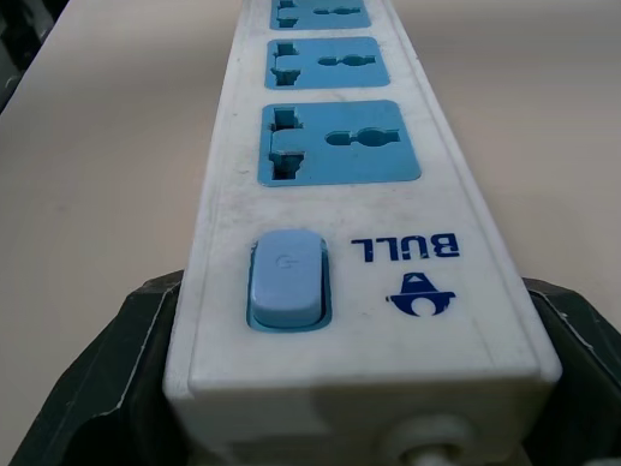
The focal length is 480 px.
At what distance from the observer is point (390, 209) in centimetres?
8.3

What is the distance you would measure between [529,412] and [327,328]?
1.22 inches

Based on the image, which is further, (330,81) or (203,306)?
(330,81)

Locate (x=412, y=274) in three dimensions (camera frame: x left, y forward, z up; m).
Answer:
(-0.015, 0.072, -0.006)

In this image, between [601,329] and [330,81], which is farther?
[330,81]

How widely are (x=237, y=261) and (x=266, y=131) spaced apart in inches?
1.59

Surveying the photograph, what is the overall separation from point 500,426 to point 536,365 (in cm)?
1.3

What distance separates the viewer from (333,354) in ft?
0.21

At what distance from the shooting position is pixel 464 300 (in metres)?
0.07

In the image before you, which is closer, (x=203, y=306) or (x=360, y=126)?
(x=203, y=306)

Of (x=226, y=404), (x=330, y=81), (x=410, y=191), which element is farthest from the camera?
(x=330, y=81)

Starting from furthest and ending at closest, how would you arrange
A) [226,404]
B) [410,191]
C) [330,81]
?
[330,81] > [410,191] > [226,404]

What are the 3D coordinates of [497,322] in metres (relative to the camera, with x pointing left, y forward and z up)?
(-0.026, 0.066, -0.012)

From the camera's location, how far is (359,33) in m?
0.14

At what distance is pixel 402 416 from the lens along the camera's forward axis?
65 mm

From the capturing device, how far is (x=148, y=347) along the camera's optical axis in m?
0.07

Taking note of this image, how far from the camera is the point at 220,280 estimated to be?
0.07 metres

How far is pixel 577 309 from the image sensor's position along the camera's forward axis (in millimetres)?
71

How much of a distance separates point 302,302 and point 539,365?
0.03m

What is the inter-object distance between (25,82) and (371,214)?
207 millimetres

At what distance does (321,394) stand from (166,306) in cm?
3.0

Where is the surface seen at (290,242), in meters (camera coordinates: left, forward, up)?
(0.003, 0.073, -0.001)

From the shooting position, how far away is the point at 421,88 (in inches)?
4.71
